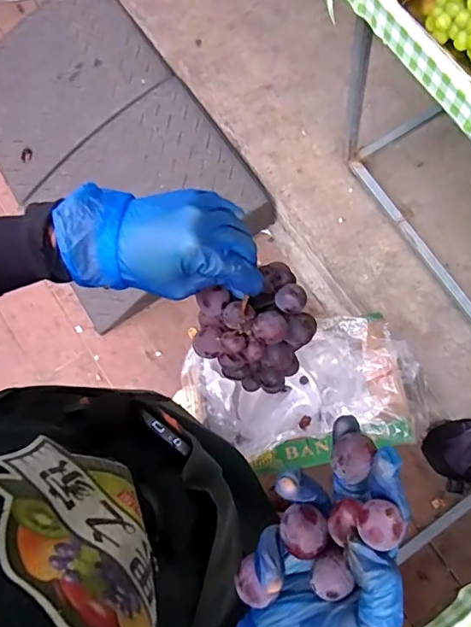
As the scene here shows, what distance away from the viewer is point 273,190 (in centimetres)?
129.9

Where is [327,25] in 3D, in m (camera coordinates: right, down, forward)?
(0.263, -0.812, 1.315)

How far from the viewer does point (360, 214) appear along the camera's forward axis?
48.86 inches

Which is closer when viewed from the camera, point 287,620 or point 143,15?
point 287,620

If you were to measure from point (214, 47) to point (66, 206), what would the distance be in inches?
51.13

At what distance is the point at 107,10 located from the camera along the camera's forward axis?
1484mm

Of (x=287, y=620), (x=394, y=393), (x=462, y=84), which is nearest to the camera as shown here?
(x=287, y=620)

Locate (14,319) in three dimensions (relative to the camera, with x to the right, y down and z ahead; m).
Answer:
(-0.606, 0.010, 1.485)

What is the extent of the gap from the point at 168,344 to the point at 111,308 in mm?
187

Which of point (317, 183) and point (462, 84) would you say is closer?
point (462, 84)

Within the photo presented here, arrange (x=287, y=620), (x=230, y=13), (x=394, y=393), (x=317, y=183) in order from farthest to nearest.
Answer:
1. (x=230, y=13)
2. (x=317, y=183)
3. (x=394, y=393)
4. (x=287, y=620)

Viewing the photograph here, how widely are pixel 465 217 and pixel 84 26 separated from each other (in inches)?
48.51

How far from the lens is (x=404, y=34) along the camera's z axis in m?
0.611

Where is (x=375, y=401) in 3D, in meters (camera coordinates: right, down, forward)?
(0.296, 0.182, 0.999)

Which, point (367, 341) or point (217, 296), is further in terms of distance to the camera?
point (367, 341)

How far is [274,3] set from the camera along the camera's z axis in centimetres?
140.6

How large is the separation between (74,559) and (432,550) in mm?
1168

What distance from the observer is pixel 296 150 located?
51.69 inches

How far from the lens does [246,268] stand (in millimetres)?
345

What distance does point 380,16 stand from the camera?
0.632 meters

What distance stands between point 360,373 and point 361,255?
0.360 metres

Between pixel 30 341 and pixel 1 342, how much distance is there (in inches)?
3.20

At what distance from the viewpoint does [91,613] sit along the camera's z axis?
0.735 ft
